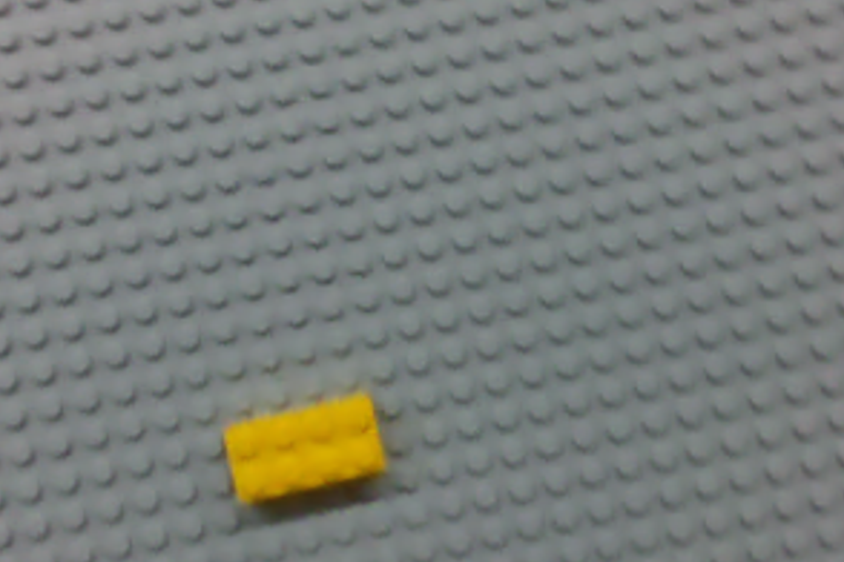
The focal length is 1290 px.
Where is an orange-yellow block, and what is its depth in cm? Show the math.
Pixel: (305, 448)
Opposite edges: (231, 468), (381, 430)
Apparent size = √((381 − 231)² + (468 − 430)²) = 155 px
True size ≈ 3.3 cm
Distance from the camera = focal length × true size / apparent size = 1290 × 3.3 / 155 = 27.5 cm
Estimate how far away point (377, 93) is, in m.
0.286
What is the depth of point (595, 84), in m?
0.288
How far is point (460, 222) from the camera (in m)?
0.286
